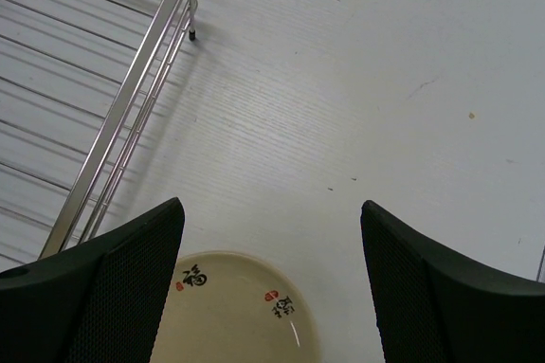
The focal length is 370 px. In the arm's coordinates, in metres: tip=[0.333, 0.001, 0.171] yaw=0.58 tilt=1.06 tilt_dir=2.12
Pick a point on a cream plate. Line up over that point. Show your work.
Cream plate: pixel (237, 330)
Where the gripper would land: (268, 221)
Error right in the image: about -0.023 m
Error up in the image: about -0.086 m
Image right, in the arm's axes = (cos(yaw), sin(yaw)) = (cos(0.58), sin(0.58)) = (0.836, 0.548)
Image up, in the arm's axes = (-sin(yaw), cos(yaw)) = (-0.548, 0.836)
Move = error right * image right + error up * image up = -0.023 * (0.836, 0.548) + (-0.086) * (-0.548, 0.836) = (0.028, -0.084) m
New position = tip + move = (0.333, 0.001) + (0.028, -0.084) = (0.361, -0.083) m
Distance to move = sqrt(0.028^2 + (-0.084)^2) = 0.089 m
Lined up before moving (within 0.02 m)? 0.089 >= 0.02, so no
